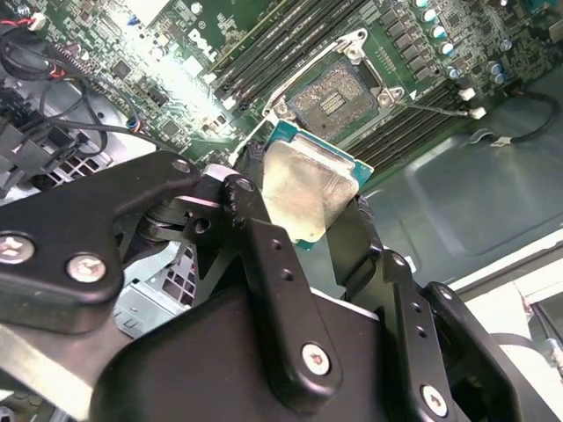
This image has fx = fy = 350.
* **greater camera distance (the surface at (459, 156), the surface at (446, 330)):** The surface at (459, 156).
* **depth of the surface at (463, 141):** 30.0 cm.
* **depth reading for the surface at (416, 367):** 7.2 cm.
